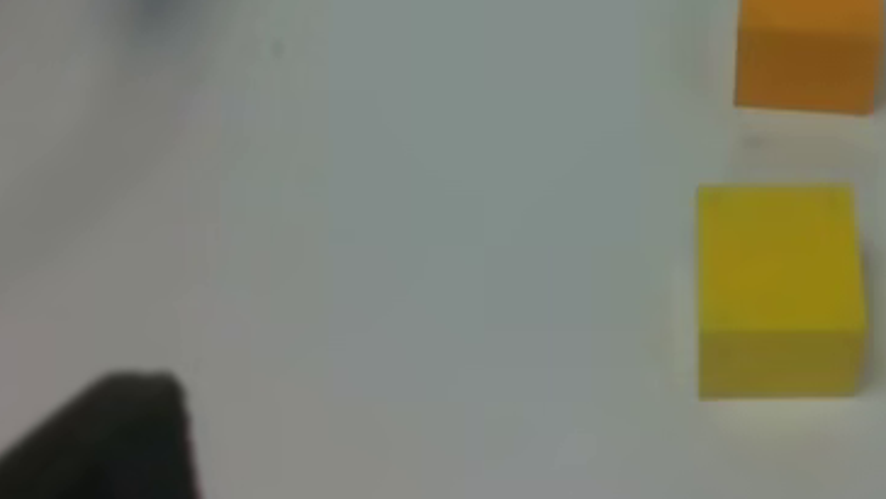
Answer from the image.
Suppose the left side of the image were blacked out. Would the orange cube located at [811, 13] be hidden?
no
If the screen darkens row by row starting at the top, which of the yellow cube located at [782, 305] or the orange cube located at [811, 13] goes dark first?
the orange cube
